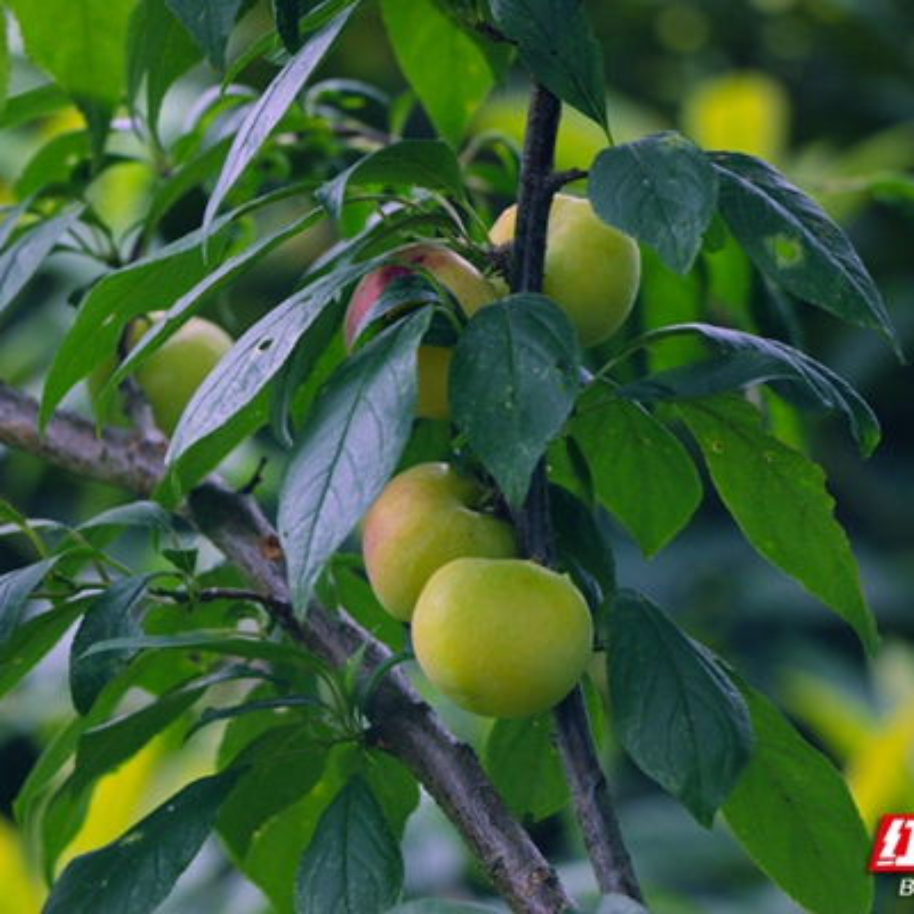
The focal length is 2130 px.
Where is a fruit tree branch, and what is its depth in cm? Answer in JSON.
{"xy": [538, 512], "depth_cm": 56.6}
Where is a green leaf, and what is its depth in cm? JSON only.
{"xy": [348, 451], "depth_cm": 50.8}
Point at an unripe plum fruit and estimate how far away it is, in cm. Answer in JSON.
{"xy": [501, 636], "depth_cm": 53.5}
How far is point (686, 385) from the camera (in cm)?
55.4
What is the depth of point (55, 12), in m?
0.666
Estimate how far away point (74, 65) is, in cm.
68.4
